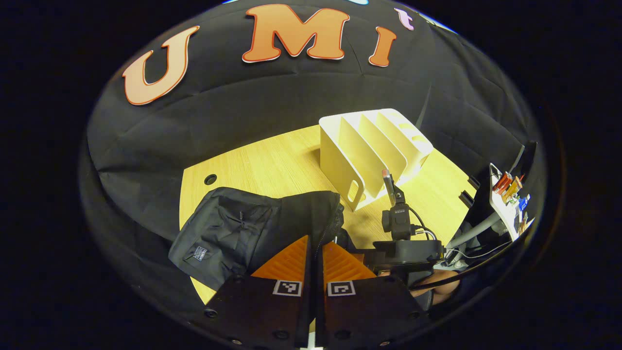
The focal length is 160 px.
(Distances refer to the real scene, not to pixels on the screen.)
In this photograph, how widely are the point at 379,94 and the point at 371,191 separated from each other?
64.2cm

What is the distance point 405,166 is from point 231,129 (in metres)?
0.634

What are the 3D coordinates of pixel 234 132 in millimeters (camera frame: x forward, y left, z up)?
(556, 300, 213)

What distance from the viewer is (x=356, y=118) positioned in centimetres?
47.0

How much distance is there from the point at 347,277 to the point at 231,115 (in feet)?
2.003

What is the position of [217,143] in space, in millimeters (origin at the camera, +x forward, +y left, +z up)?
(552, 377, 167)

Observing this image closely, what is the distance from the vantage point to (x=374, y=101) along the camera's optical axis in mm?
718

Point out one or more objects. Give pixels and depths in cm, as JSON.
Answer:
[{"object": "bag", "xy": [252, 228], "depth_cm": 31.6}]

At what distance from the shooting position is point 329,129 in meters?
0.460

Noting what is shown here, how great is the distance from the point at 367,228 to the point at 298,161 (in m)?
0.356

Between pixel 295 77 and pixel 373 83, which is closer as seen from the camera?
pixel 295 77

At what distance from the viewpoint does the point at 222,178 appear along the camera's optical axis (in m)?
0.524

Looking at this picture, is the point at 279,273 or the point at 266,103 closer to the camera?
the point at 279,273

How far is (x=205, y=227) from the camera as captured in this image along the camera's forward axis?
0.944ft

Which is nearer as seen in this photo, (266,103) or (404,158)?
(404,158)

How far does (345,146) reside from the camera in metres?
0.492

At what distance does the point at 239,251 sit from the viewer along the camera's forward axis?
270mm

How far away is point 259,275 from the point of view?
7.7 centimetres
